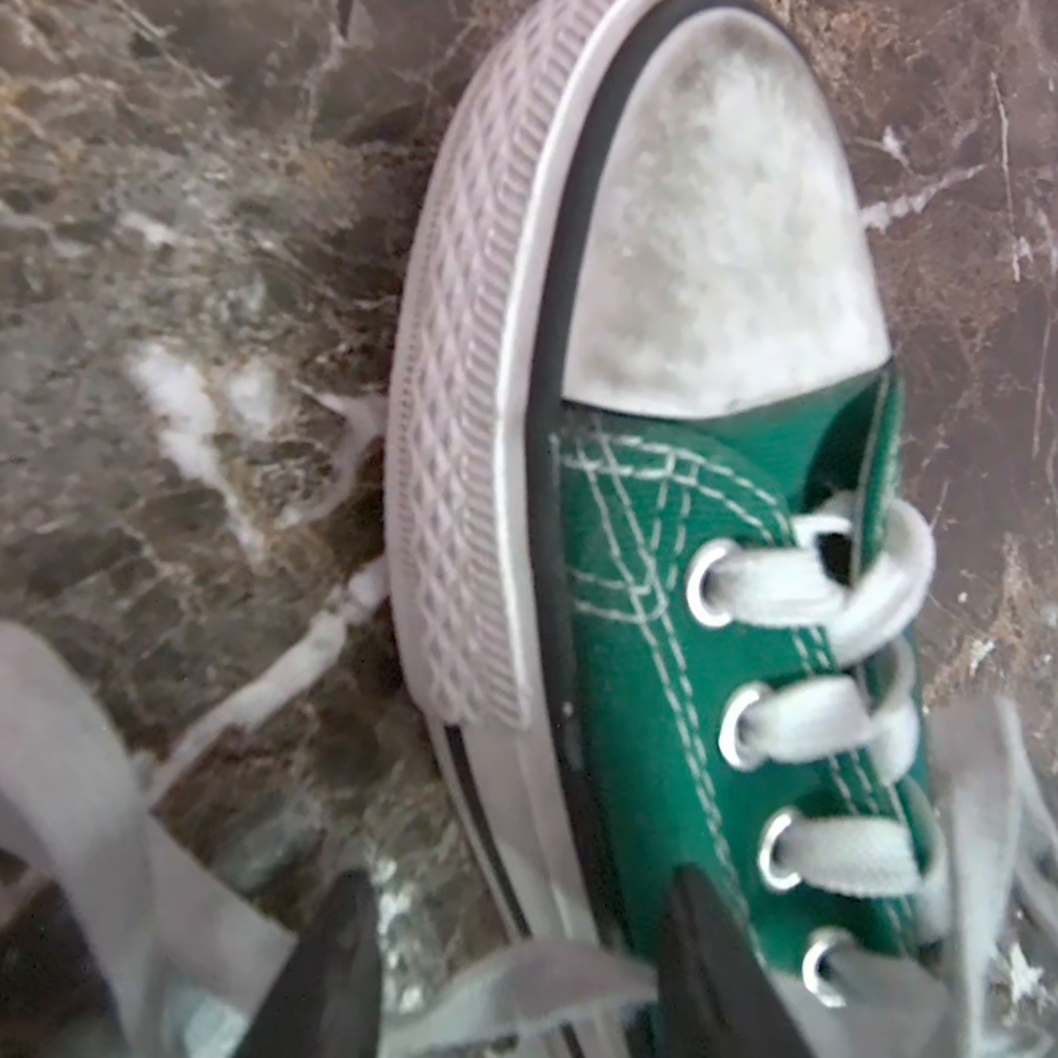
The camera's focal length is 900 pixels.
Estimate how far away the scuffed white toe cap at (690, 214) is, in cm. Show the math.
Real span ≈ 4.0 cm
Opposite edges: (653, 56), (737, 412)
Span in pixels = √((737 − 653)² + (412 − 56)²) = 366 px
Depth = focal length × real span ÷ span in pixels = 900 × 4.0 ÷ 366 = 9.8 cm
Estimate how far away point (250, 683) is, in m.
0.11
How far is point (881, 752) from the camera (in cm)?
11.5
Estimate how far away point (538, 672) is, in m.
0.10
